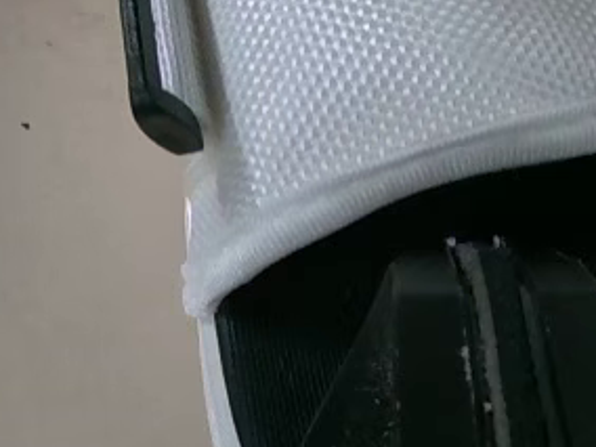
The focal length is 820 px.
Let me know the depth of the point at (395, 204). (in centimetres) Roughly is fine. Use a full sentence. The z-distance from the camera to the point at (395, 204) is 10 cm.
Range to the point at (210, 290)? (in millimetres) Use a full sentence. Looking through the camera, the point at (210, 290) is about 97 mm away.
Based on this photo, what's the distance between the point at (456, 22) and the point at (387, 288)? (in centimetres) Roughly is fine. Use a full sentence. Measured point to point, the point at (456, 22) and the point at (387, 288) are 3 cm apart.
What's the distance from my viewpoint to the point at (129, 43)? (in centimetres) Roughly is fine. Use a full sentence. In camera coordinates, the point at (129, 43) has a depth of 10 cm.
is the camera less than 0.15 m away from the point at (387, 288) yes
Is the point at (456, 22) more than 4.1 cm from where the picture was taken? yes
